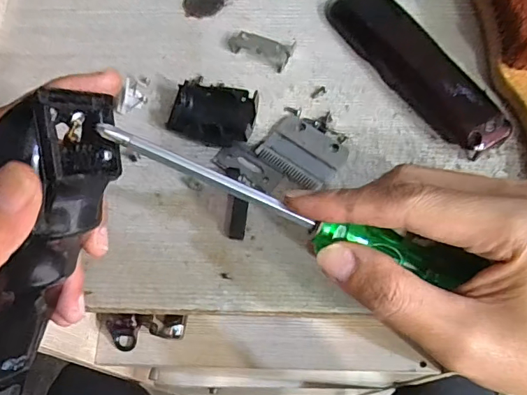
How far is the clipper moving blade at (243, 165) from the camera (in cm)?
28.0
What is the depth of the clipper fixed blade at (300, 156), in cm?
28.1
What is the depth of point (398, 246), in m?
0.195
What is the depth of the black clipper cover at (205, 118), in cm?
28.9
